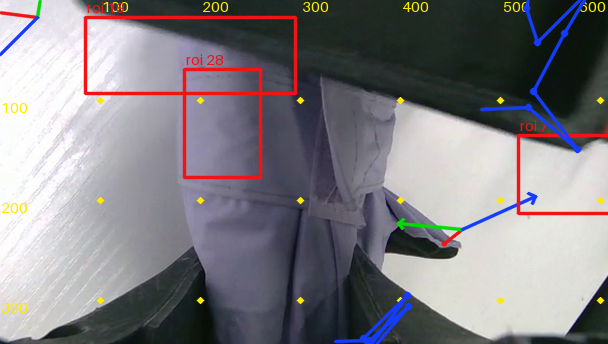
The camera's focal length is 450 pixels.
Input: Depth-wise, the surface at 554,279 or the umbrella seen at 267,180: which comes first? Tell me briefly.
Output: That would be the umbrella seen at 267,180.
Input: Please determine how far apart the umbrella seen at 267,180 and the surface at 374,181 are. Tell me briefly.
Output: Estimated: 29 mm.
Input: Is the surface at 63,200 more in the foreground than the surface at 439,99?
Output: no
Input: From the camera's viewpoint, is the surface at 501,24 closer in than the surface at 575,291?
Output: yes
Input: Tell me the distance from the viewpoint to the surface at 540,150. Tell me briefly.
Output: That's 213 mm.
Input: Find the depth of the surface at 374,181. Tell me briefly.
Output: The surface at 374,181 sits about 118 mm away.
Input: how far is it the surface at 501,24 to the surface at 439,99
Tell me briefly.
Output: roughly 13 mm
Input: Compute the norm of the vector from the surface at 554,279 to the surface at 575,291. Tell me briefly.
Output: That's roughly 19 mm.
